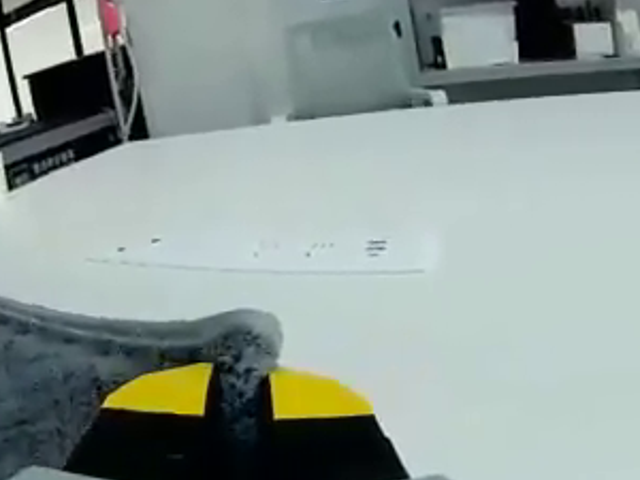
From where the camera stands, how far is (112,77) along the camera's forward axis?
2.327 m

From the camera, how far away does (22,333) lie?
0.533 ft

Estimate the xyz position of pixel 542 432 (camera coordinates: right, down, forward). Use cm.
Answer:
(9.5, 8.2, 15.9)

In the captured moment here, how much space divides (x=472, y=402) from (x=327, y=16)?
2520 millimetres

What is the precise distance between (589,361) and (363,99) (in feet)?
5.360

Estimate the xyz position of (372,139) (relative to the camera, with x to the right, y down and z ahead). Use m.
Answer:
(0.080, -0.147, 0.661)

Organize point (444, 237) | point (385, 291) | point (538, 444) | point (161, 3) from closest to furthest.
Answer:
point (538, 444)
point (385, 291)
point (444, 237)
point (161, 3)

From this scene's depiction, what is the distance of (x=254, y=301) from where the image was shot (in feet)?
0.947

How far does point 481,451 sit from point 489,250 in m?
0.171

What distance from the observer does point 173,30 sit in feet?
7.546

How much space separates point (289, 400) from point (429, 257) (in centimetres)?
22.9

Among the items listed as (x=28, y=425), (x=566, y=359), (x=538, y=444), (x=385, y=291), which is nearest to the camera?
(x=28, y=425)

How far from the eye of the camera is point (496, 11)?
1.802m

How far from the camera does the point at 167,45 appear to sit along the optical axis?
234.6 cm

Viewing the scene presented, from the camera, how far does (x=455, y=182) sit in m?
0.437

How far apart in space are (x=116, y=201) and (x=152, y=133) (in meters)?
2.287

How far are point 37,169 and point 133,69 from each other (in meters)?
0.926

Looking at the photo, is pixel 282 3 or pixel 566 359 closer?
pixel 566 359

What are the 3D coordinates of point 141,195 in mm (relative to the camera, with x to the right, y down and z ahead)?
(-231, -55, 554)

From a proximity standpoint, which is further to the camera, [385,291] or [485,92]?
[485,92]

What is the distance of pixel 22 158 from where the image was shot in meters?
1.844

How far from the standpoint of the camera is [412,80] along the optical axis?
1.763 m

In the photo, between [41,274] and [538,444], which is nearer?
[538,444]
